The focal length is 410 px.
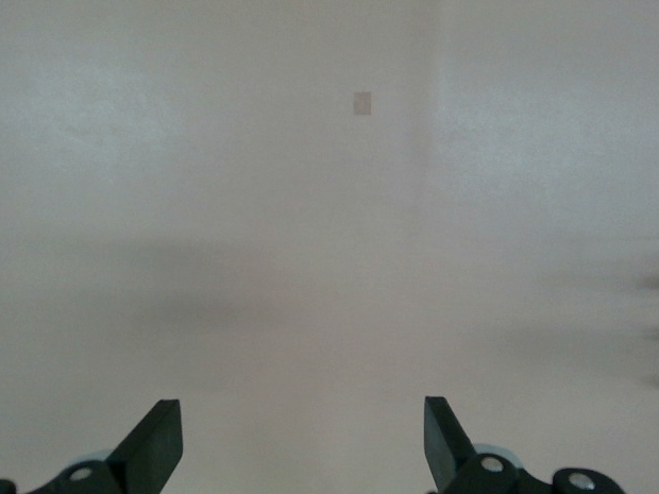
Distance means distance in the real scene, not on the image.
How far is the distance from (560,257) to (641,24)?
31.0 centimetres

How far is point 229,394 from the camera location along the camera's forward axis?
614mm

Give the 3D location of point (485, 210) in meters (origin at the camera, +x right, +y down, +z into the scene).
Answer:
(0.214, -0.050, 0.564)

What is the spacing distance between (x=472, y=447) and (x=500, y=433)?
1.944 feet

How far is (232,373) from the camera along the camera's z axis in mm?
609

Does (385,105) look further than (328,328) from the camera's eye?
No

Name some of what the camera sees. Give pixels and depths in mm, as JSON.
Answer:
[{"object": "brown cover", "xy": [361, 103], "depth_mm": 543}]

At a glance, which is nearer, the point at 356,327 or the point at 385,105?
the point at 385,105

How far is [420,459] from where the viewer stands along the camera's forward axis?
0.63 m

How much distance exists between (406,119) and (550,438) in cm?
52.0

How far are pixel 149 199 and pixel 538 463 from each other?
69.8 centimetres

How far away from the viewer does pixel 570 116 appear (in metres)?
0.54

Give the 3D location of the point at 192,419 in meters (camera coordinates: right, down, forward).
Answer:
(-0.208, 0.262, 0.622)

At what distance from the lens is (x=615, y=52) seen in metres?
0.53

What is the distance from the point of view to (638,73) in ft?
1.74

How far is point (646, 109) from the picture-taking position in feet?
1.76

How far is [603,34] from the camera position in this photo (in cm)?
52.3
